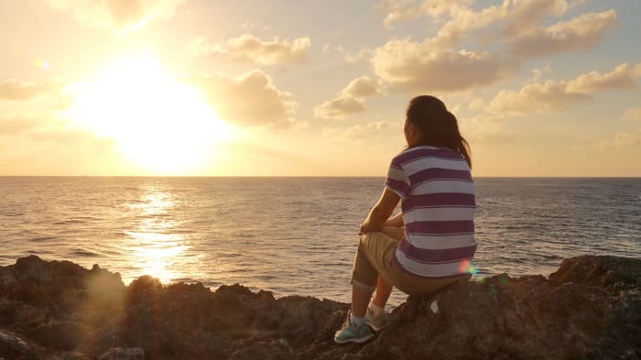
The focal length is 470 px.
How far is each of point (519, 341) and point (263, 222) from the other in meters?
43.6

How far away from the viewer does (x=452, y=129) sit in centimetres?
434

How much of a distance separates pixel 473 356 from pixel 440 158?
188cm

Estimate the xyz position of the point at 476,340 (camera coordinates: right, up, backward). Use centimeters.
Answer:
(146, -150, -438)

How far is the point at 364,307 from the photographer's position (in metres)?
4.94

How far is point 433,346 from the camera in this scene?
4.45m

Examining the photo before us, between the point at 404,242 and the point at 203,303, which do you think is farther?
the point at 203,303

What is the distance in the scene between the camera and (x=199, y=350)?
19.3 ft

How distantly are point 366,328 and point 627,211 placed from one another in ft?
235

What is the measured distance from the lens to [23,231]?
3606cm

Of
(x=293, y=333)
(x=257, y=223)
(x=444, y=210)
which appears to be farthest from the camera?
(x=257, y=223)

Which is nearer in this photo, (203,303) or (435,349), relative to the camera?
(435,349)

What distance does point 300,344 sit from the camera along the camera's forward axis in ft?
20.1

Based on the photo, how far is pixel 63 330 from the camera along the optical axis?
6164 millimetres

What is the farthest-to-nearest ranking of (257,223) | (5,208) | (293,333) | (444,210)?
(5,208), (257,223), (293,333), (444,210)

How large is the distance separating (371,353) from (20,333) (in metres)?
4.68

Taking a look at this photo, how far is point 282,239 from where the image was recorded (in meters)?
34.2

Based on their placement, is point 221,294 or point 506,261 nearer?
point 221,294

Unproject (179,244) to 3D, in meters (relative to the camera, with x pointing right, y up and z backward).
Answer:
(-9.94, -4.53, -33.12)

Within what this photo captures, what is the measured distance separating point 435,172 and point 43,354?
4973mm

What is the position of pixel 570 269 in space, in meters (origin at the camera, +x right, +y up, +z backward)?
(3.31, -1.19, -6.21)

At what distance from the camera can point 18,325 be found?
6633 mm

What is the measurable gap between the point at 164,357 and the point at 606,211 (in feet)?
233
